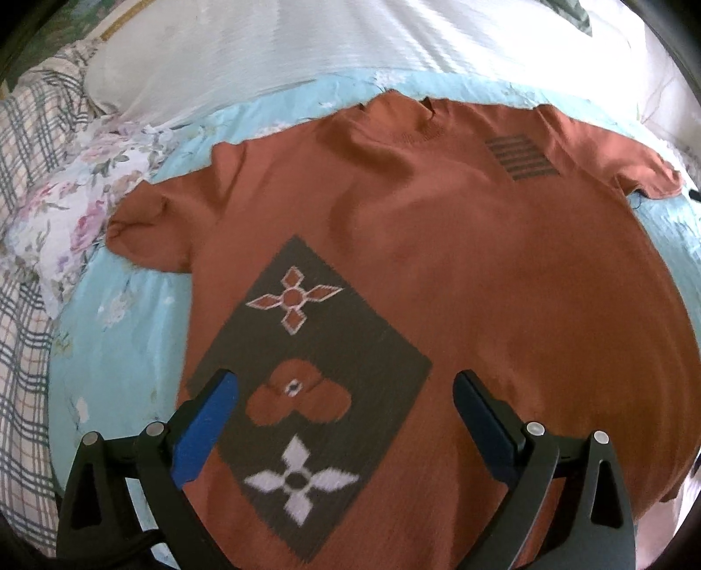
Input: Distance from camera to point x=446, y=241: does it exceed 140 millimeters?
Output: Yep.
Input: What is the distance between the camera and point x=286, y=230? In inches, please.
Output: 9.9 inches.
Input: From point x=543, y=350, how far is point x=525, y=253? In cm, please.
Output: 9.1 centimeters.
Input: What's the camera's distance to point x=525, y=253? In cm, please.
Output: 19.9 centimeters.
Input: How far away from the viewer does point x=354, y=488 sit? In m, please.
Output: 0.133 meters.
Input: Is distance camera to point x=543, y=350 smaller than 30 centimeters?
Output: Yep.
